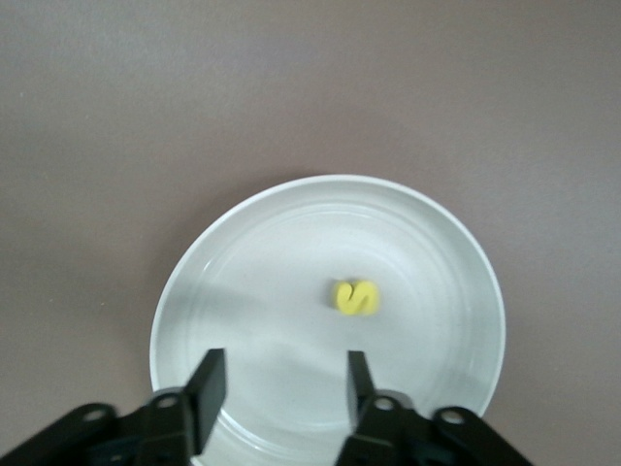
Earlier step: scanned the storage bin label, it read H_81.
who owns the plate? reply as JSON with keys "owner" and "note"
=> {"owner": null, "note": "can't tell from the photo"}
From the jaws, how far left or right is the beige plate located at [418, 243], in cm?
=> right by 7.2cm
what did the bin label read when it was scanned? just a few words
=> H_81
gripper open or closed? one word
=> Open
Approach-axis distance from fingertips to the beige plate located at [418, 243], please. Measure in cm.
=> 5.8cm
In this camera frame, is the beige plate located at [418, 243] above or below where the gripper is pointing, i.e. should it move up or down?
=> up
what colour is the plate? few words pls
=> White
